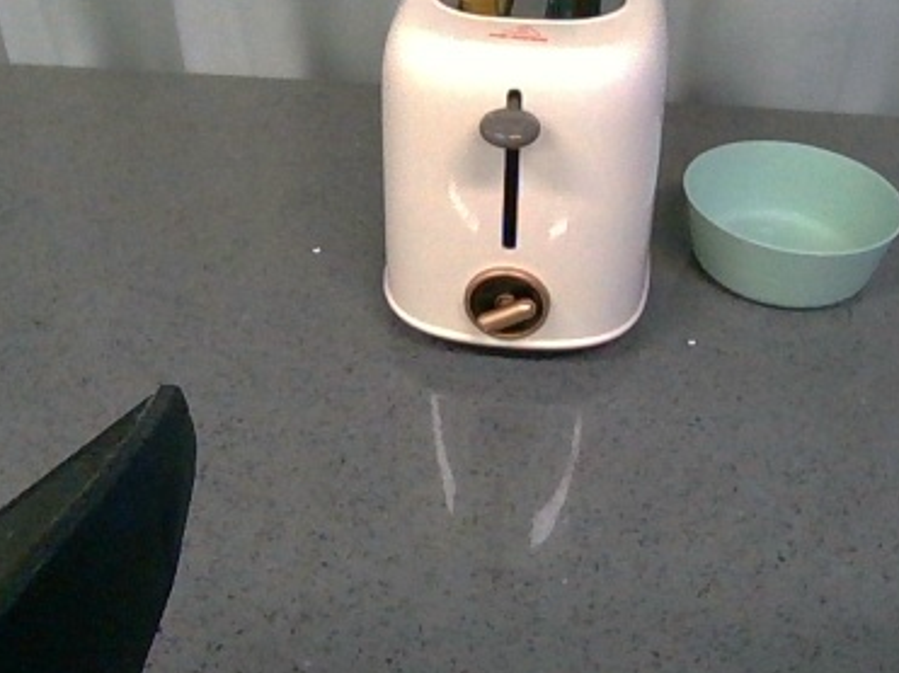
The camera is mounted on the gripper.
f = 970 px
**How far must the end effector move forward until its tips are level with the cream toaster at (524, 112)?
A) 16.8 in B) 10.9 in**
B

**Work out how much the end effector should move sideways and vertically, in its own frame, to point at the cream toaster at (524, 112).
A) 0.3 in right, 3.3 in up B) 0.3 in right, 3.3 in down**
B

